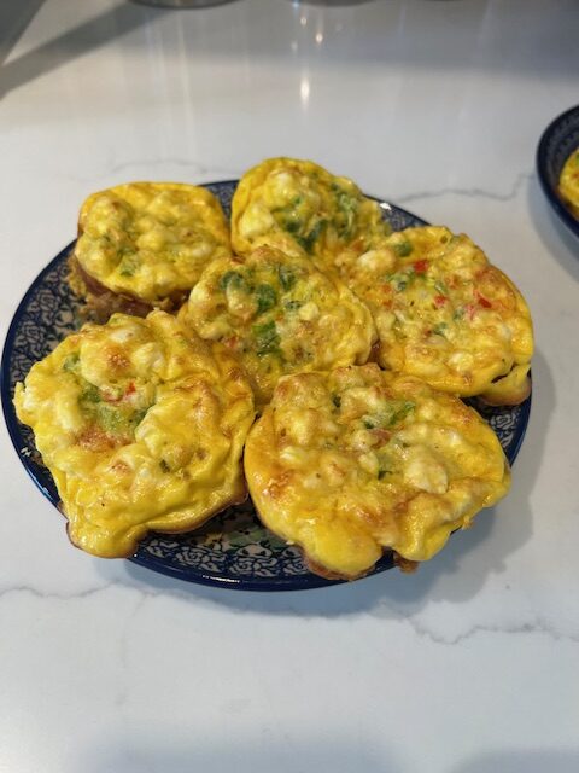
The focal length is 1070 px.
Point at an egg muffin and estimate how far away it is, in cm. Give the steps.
Position in the image: (369, 468)
Opposite edges: (244, 463), (509, 472)
Size in the image = √((509 − 244)² + (472 − 463)²) = 265 px
Real size ≈ 9.3 cm
Depth = focal length × real size ÷ size in the image = 1070 × 9.3 ÷ 265 = 37.6 cm
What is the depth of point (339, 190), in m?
0.47
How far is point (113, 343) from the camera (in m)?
0.40
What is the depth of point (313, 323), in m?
0.42
